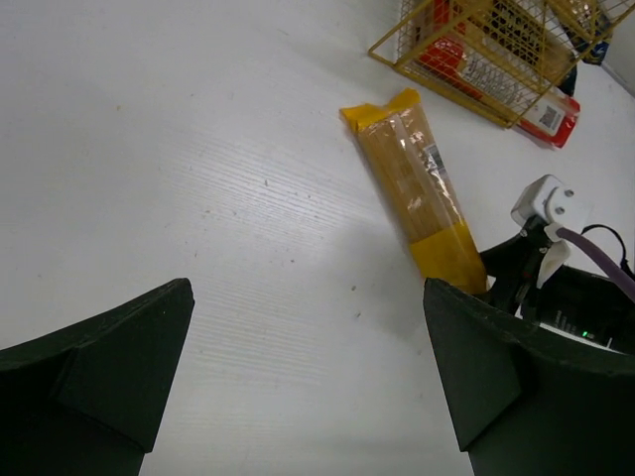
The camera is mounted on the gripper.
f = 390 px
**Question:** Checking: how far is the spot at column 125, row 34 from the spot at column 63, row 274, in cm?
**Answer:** 18.8

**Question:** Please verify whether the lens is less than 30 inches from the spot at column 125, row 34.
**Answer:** yes

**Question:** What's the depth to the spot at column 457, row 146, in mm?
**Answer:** 476

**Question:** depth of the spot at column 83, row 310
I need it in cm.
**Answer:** 27.0

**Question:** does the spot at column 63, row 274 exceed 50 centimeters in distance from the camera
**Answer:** no

